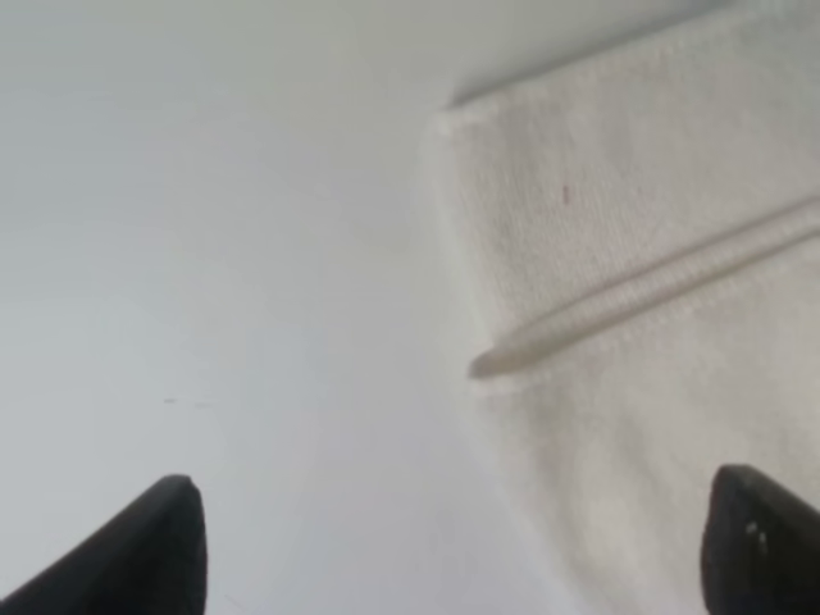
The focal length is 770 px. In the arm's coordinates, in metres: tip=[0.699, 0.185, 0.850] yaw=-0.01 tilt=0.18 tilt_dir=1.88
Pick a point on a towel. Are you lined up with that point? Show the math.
Towel: at (641, 256)
Where the gripper would land: (448, 323)
Offset right in the image: about 0.054 m
Offset up in the image: about 0.022 m
Image right, in the arm's axes = (cos(yaw), sin(yaw)) = (cos(-0.01), sin(-0.01)) = (1.000, -0.010)
Image up, in the arm's axes = (-sin(yaw), cos(yaw)) = (0.010, 1.000)
Move = offset right * image right + offset up * image up = 0.054 * (1.000, -0.010) + 0.022 * (0.010, 1.000) = (0.054, 0.021) m
Goal = tip + move = (0.699, 0.185) + (0.054, 0.021) = (0.753, 0.206) m
Length of the move = sqrt(0.054^2 + 0.021^2) = 0.058 m
Lined up (within 0.02 m)? 0.058 >= 0.02, so no
